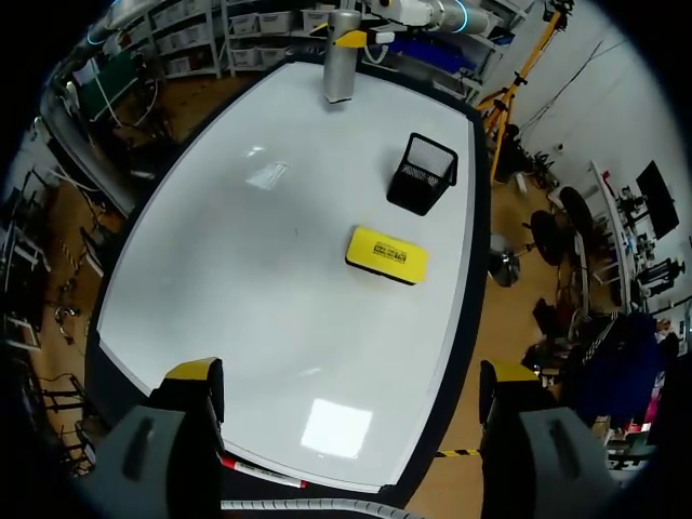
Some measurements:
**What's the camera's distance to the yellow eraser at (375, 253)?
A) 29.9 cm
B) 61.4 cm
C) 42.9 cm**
A)

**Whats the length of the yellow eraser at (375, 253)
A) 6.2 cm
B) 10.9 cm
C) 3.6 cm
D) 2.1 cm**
B)

